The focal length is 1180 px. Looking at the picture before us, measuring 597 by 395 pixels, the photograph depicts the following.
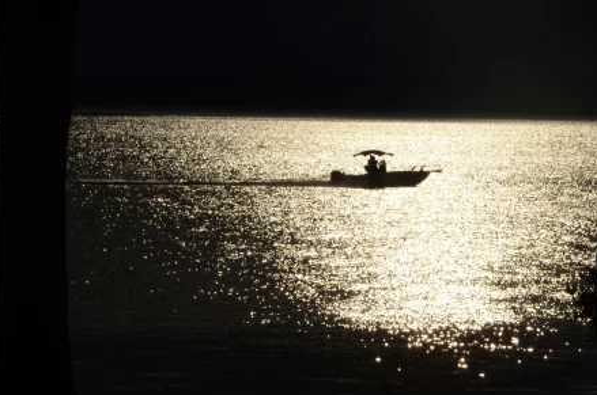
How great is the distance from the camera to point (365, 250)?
7448cm

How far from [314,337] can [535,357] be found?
7913 millimetres

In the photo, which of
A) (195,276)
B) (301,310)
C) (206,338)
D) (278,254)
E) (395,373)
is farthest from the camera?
(278,254)

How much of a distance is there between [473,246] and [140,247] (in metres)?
22.4

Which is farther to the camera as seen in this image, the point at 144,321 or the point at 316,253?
the point at 316,253

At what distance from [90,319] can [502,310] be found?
1613 centimetres

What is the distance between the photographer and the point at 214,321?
43408 millimetres

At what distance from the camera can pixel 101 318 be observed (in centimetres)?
4291

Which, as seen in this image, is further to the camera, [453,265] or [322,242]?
[322,242]

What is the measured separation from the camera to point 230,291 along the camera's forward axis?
173 feet

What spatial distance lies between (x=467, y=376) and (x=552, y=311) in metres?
15.3

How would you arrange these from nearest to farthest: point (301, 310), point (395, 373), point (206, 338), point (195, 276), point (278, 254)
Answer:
point (395, 373), point (206, 338), point (301, 310), point (195, 276), point (278, 254)

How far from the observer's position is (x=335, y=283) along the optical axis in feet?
186

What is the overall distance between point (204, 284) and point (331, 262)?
13.2m

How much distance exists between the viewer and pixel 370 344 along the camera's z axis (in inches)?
1497

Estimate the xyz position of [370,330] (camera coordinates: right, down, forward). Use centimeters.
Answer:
(252, 466, 4139)

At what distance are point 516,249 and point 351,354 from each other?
43.1 metres

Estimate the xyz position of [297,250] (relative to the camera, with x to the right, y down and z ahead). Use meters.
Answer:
(-0.08, 3.27, 73.25)

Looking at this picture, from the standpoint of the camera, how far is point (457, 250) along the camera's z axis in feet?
250

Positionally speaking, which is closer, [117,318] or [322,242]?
[117,318]

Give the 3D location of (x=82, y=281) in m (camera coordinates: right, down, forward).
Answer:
(-9.90, 3.86, 55.15)

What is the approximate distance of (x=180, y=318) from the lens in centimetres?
4383

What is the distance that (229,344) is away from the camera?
37588 millimetres
